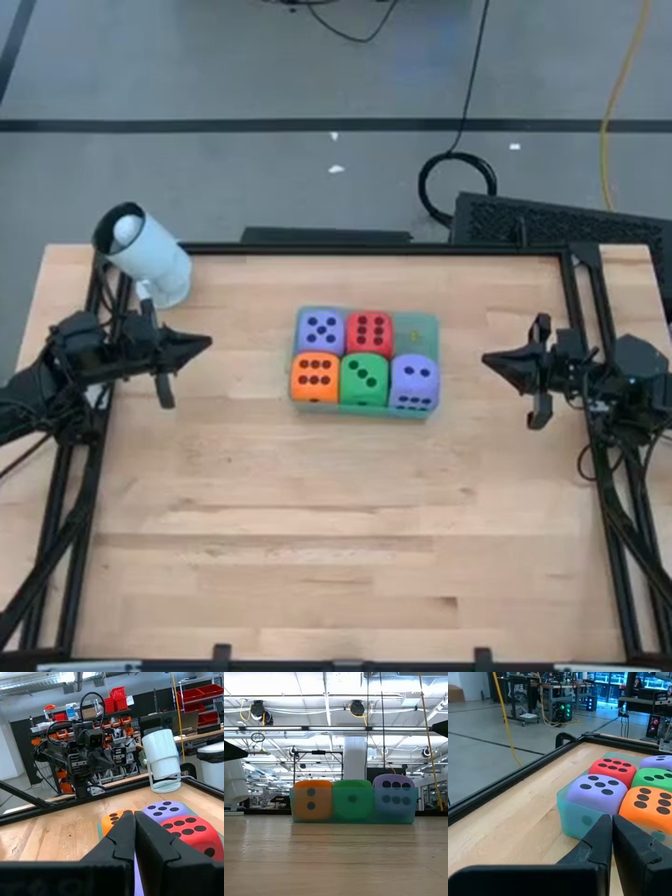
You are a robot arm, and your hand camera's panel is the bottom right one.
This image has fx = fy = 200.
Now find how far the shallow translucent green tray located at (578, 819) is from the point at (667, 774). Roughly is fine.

Straight-line distance, the point at (667, 774) to the shallow translucent green tray located at (578, 819): 18 cm.

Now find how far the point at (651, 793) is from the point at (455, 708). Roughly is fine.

Straight-line distance, the point at (455, 708) to the point at (651, 793): 599 cm.

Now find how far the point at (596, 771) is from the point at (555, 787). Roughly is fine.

Straight-line distance, the point at (555, 787) to the point at (596, 771): 13 cm.

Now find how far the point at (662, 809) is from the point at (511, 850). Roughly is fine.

Straight-line distance, the point at (511, 850) to the point at (662, 809): 21 cm.

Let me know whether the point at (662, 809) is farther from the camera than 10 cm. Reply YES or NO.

YES

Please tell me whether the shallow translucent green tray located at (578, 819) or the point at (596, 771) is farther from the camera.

Checking the shallow translucent green tray located at (578, 819) against the point at (596, 771), the farther from the camera turns out to be the point at (596, 771).

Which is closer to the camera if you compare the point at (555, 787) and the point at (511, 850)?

Looking at the point at (555, 787) and the point at (511, 850), what sits nearer the lens is the point at (511, 850).

